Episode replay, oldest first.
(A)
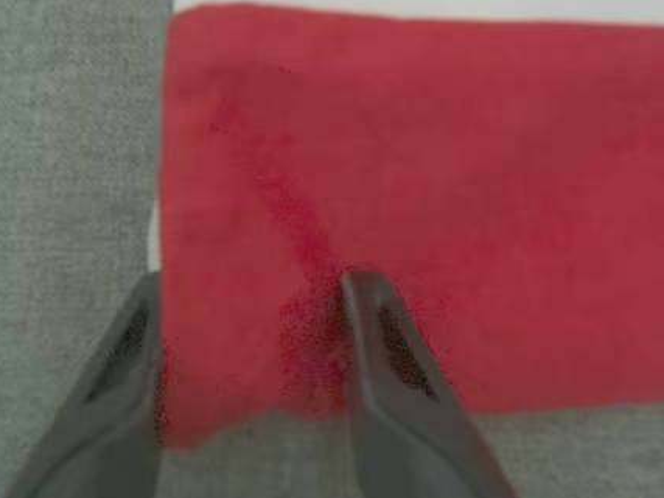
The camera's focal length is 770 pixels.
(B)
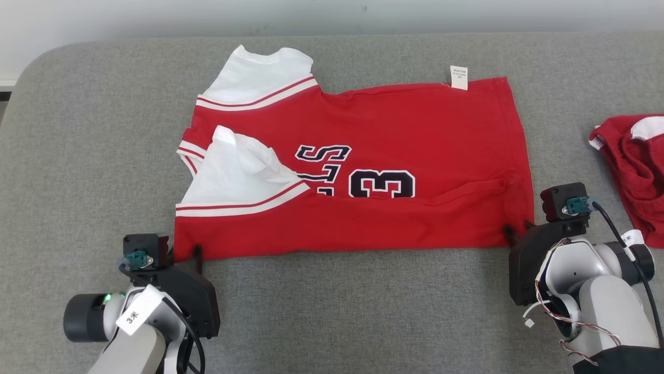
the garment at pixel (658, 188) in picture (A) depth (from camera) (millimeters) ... 113
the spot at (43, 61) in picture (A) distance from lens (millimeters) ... 114
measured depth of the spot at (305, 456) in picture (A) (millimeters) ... 100
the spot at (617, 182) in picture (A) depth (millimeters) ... 112
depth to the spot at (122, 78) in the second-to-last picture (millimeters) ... 114
